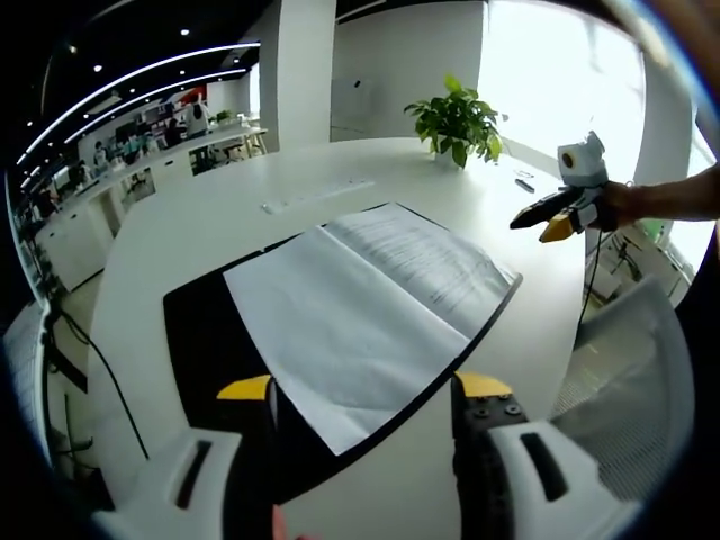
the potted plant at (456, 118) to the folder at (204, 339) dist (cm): 93.6
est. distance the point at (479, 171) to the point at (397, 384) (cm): 96.0
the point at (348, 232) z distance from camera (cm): 38.7
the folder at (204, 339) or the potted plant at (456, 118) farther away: potted plant
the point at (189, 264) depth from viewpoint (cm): 32.8
